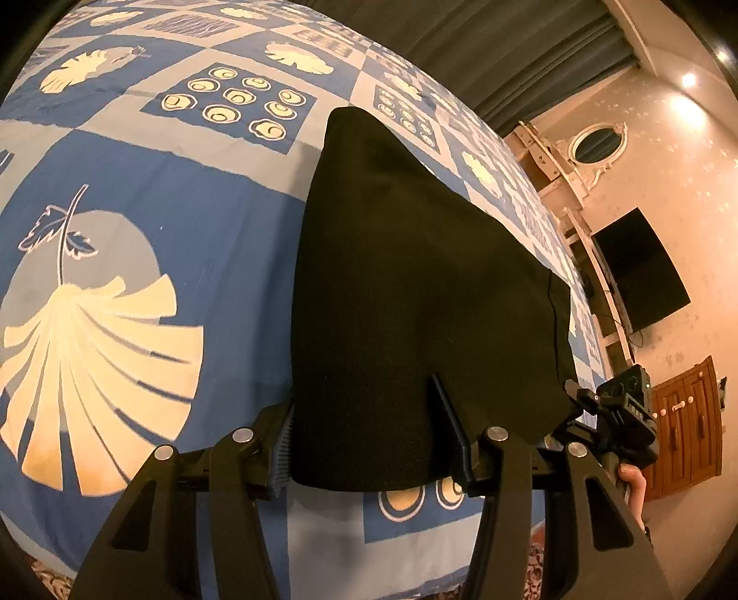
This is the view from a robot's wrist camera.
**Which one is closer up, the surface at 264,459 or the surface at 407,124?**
The surface at 264,459

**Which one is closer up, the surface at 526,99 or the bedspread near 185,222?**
The bedspread near 185,222

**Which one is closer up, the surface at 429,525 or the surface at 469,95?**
The surface at 429,525

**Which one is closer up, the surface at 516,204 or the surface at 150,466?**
The surface at 150,466

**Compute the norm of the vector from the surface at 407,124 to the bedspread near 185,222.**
Around 413 millimeters

